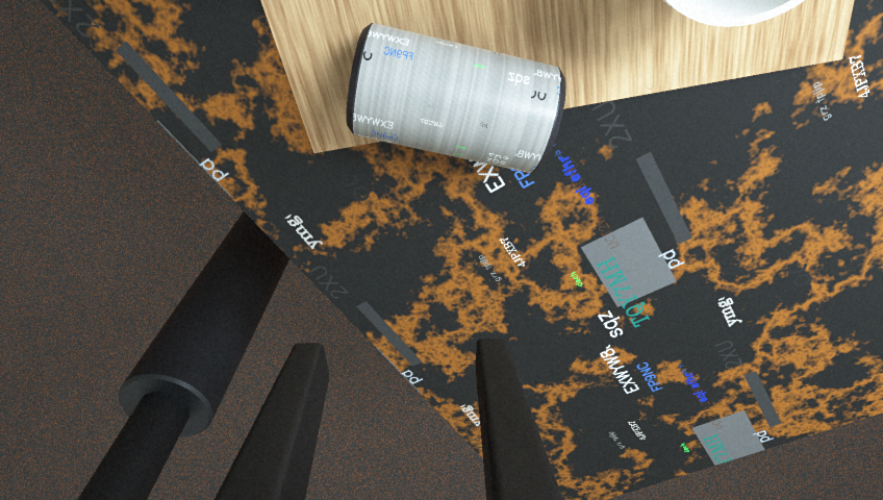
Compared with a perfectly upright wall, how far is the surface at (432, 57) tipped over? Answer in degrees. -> ~35°
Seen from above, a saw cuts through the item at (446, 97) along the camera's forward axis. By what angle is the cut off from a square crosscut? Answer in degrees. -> ~12°
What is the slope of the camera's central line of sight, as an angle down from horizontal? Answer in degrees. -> ~57°
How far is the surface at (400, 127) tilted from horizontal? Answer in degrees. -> ~23°
